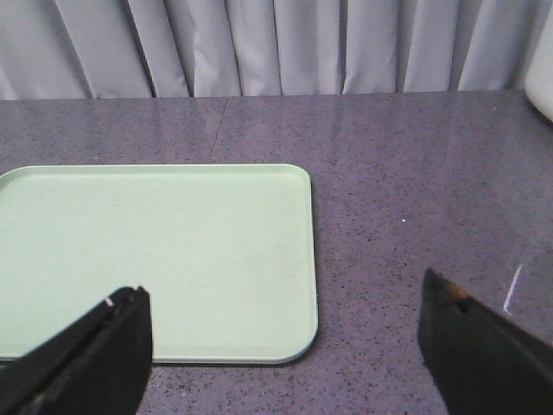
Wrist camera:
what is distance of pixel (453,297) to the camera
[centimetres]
Approximately 9.9 cm.

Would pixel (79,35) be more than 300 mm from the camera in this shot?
yes

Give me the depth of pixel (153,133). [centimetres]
62.4 cm, roughly.

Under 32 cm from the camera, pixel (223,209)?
no

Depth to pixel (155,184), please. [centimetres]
That's 50.6 cm.

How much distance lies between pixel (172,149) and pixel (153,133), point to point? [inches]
Estimated: 2.4 in.

